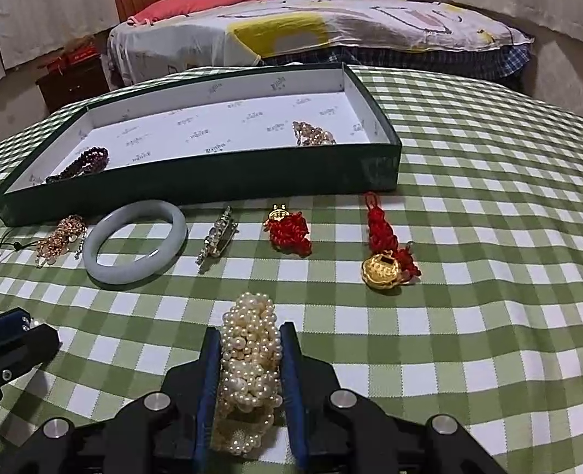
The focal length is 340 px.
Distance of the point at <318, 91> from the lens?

35.9cm.

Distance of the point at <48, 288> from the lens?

16.8cm.

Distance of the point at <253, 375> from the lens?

10.5cm.

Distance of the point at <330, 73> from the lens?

34.8cm.

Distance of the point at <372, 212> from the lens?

17.7cm.

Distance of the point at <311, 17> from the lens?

60.3cm.

